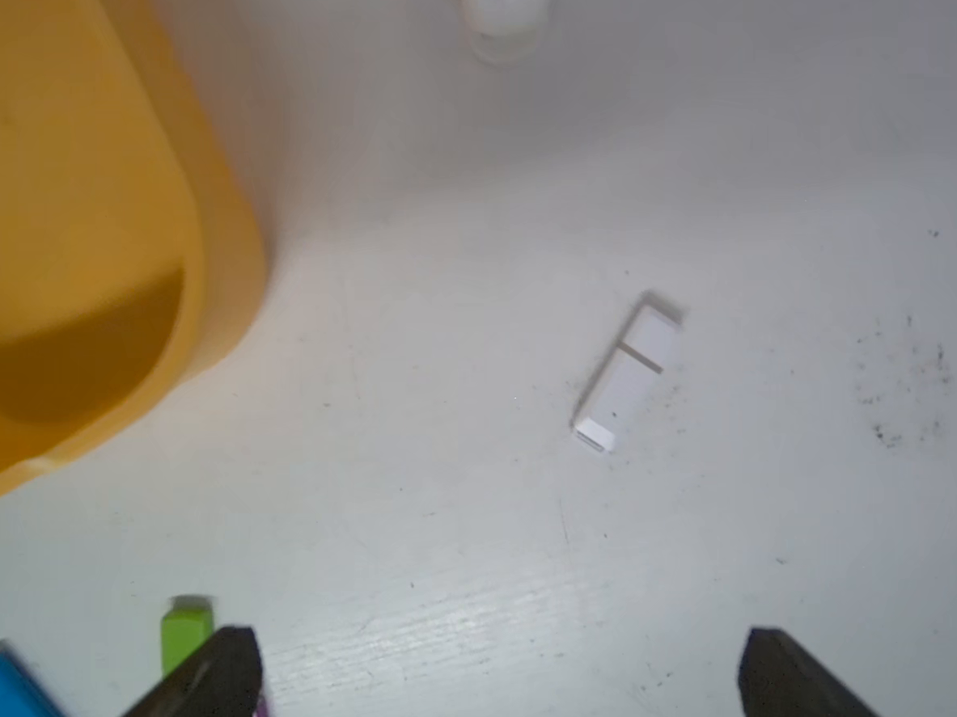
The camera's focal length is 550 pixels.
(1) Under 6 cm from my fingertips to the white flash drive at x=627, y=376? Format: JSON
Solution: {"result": false}
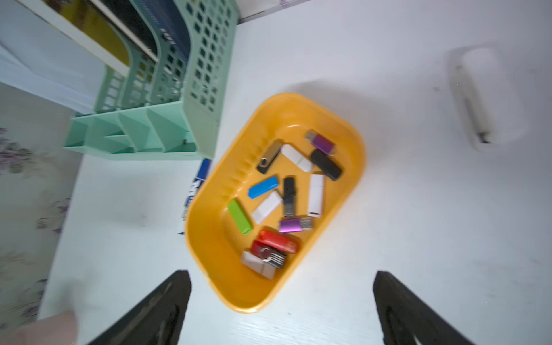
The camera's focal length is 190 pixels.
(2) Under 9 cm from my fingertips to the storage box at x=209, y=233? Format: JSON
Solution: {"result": false}
